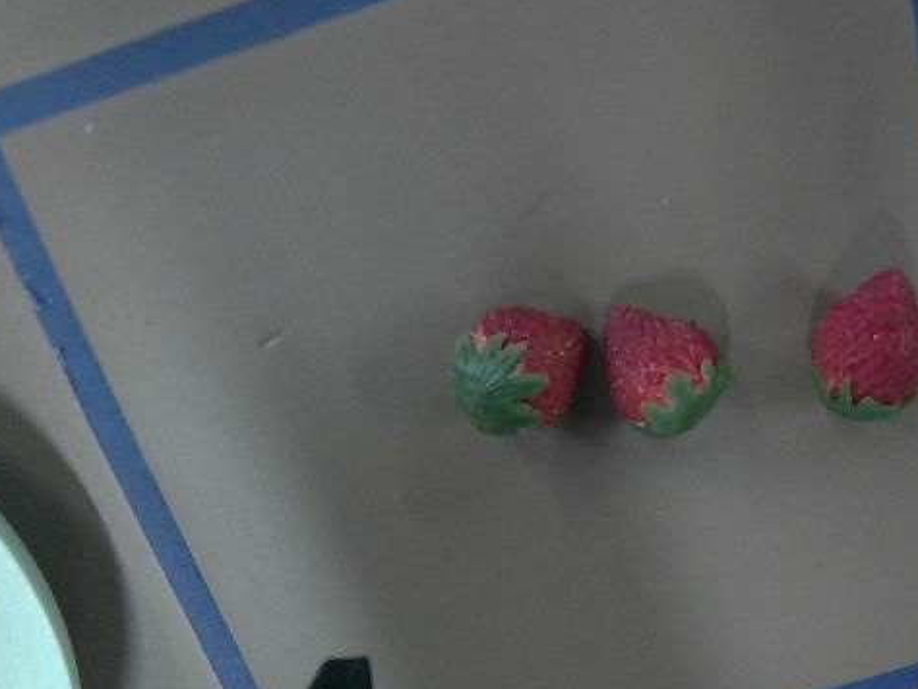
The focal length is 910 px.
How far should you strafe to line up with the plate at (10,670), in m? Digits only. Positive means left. 0.170
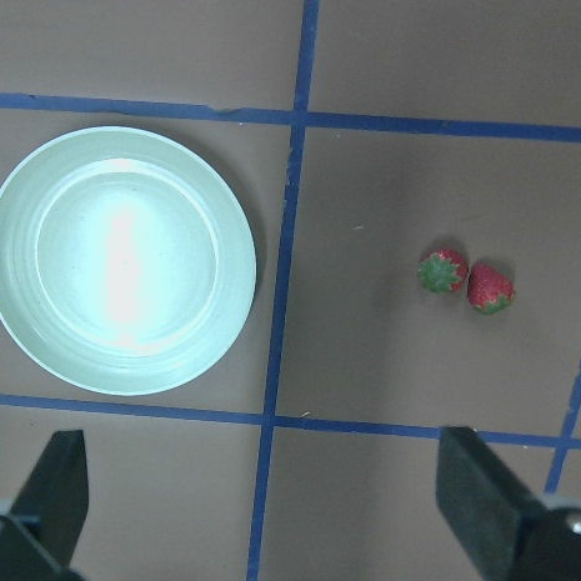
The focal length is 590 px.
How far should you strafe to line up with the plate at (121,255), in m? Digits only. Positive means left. 0.090
